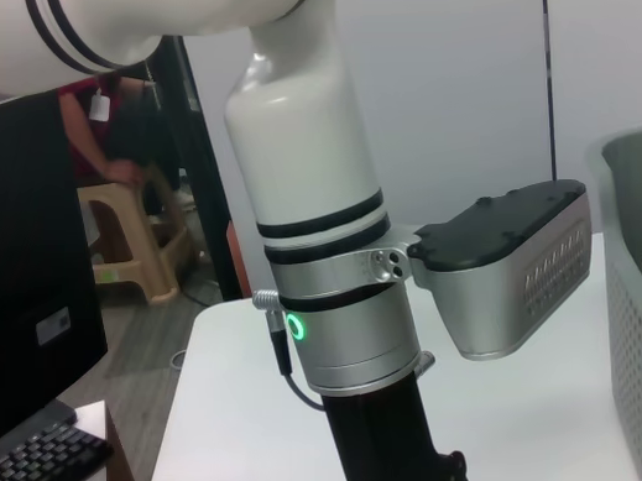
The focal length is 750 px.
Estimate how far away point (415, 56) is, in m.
0.828
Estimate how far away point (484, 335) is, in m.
0.325
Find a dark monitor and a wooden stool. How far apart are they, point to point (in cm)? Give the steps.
Dark monitor: at (34, 332), depth ≈ 88.2 cm
Wooden stool: at (157, 249), depth ≈ 267.2 cm
Difference in the image plane ≈ 39.2 cm
Depth difference = 267.2 - 88.2 = 179.0 cm
Straight-line distance = √(difference in the image plane² + depth difference²) = √(39.2² + 179.0²) = 183.2 cm
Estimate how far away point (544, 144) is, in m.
0.871
